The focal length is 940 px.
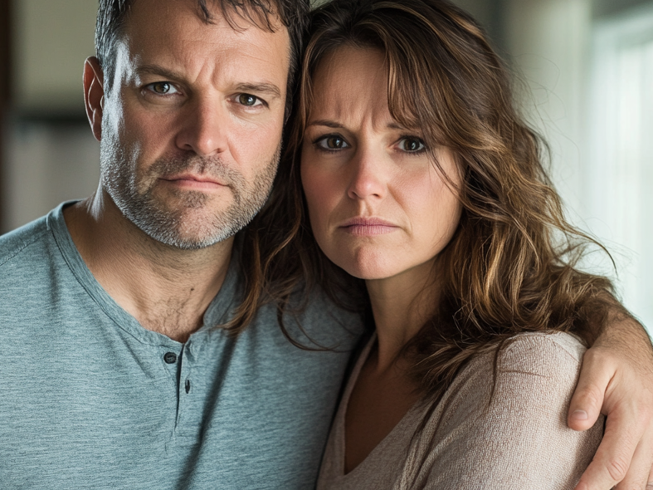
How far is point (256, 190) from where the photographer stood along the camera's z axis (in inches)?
50.4

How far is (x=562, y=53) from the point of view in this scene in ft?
11.7

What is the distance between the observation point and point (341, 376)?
57.3 inches

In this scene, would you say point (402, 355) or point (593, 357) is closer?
point (593, 357)

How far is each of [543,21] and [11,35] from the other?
7.46 feet

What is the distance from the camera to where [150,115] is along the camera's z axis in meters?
1.24

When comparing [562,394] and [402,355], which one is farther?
[402,355]

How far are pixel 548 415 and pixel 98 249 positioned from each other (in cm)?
64

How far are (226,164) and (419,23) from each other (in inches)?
12.5

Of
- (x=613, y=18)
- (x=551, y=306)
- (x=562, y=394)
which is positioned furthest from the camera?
(x=613, y=18)

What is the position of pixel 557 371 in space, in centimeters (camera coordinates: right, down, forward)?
(27, 15, 110)

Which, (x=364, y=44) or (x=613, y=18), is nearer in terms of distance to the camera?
(x=364, y=44)

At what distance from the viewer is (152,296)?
4.29 feet

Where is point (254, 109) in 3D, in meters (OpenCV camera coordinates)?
(-0.10, -0.18, 1.27)

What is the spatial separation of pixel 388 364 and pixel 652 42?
234 cm

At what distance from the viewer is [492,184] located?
4.28ft

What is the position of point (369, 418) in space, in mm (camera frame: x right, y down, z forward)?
(60, 243, 1325)

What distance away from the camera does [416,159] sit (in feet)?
4.15

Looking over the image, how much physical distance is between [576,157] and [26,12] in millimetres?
2293

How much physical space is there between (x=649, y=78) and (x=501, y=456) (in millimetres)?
2634

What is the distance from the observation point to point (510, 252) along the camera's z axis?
1321mm

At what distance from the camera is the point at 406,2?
4.22 feet

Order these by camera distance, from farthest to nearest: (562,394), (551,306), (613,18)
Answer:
(613,18) > (551,306) > (562,394)
